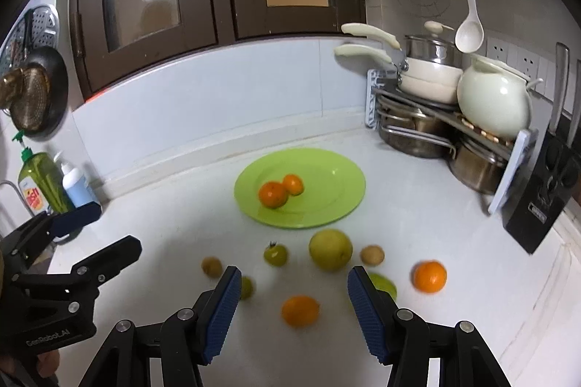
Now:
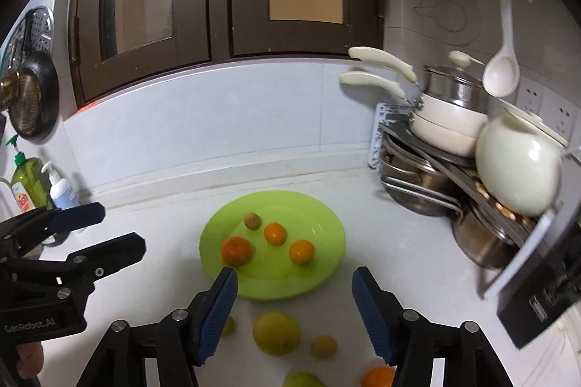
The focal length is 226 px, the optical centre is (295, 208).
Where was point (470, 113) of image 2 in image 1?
[448, 68]
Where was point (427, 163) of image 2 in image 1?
[419, 111]
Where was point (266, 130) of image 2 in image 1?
[274, 99]
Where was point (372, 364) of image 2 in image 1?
[414, 269]
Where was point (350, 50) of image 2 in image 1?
[342, 26]
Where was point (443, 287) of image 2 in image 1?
[453, 208]
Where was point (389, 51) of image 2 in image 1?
[374, 25]
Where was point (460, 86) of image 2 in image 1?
[437, 47]
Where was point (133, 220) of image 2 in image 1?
[152, 199]
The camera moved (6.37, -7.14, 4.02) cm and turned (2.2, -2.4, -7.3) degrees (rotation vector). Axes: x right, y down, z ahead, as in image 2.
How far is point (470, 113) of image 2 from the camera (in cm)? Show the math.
In image 1: (448, 68)
Lens distortion: too large to triangulate
Depth by eye ≈ 26.7 cm
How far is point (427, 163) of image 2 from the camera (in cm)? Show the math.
In image 1: (419, 111)
Lens distortion: too large to triangulate
Depth by eye ≈ 33.3 cm
